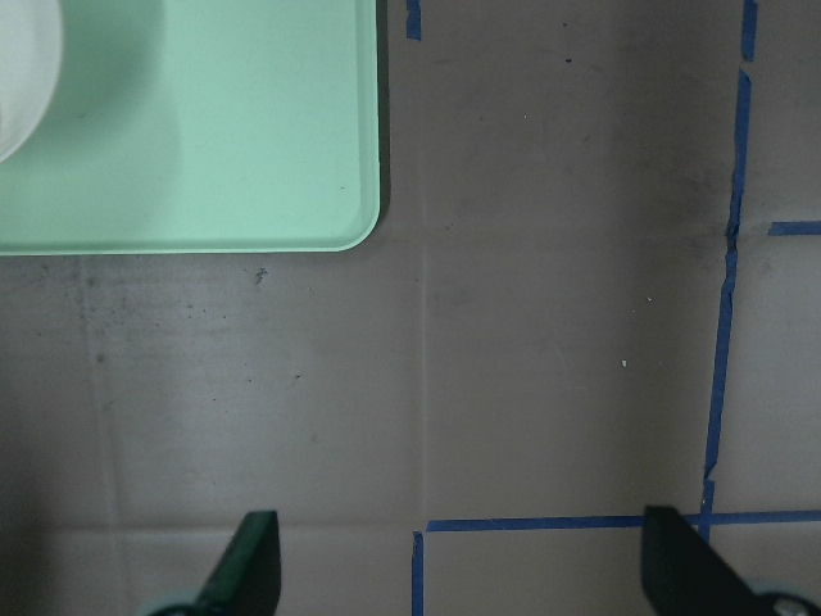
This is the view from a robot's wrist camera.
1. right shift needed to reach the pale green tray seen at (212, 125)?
No.
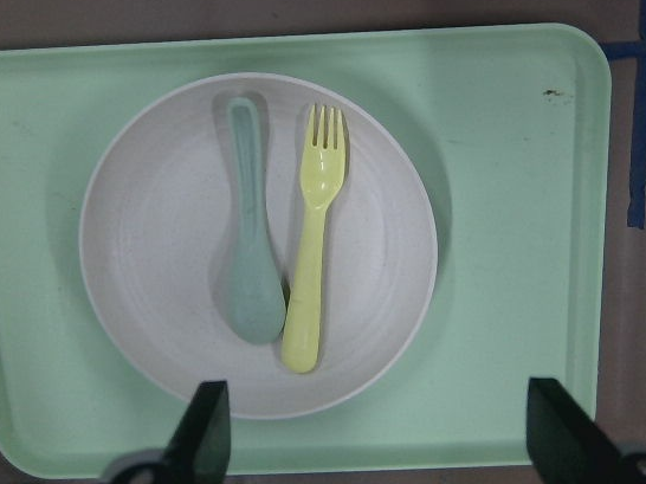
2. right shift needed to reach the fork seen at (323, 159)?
No.
